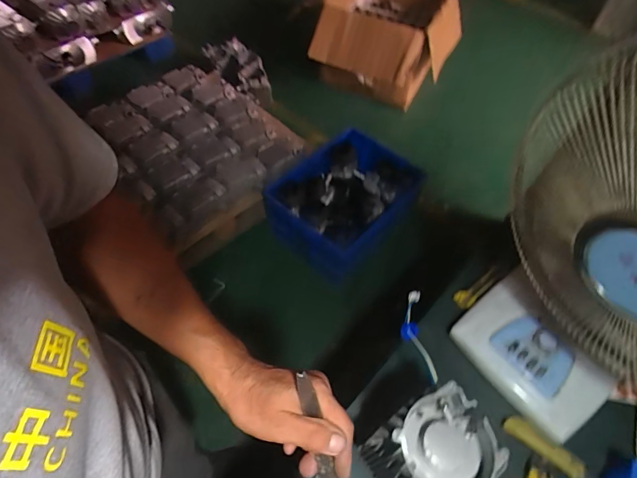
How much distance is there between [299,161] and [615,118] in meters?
1.324

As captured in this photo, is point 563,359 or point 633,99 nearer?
point 633,99

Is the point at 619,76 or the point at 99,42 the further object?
the point at 99,42

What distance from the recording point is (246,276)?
1.580 meters

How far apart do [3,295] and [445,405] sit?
1.572 feet

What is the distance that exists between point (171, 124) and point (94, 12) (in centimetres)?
88.7

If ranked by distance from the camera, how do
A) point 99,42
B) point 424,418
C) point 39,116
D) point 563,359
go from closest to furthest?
1. point 39,116
2. point 424,418
3. point 563,359
4. point 99,42

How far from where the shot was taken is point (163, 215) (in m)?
1.486

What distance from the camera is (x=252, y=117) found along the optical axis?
1.856 meters

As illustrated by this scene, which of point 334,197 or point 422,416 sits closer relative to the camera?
point 422,416

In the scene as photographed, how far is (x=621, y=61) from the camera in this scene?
0.357m

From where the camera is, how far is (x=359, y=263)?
1.495 meters

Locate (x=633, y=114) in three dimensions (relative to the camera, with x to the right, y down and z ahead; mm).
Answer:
(291, -114, 361)

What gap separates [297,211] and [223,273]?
1.314ft

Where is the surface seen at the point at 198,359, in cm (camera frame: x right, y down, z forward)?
(-11.1, 11.2, 36.2)

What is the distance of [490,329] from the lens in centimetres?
69.4

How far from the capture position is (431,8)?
2.206m

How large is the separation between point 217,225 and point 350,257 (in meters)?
0.543

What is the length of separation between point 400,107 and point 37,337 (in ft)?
7.488

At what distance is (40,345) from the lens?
20.0 centimetres

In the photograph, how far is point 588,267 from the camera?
419 mm

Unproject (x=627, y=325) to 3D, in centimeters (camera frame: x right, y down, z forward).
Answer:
(43.1, 12.1, 54.4)

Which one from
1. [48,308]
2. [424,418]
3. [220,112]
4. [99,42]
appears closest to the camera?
[48,308]
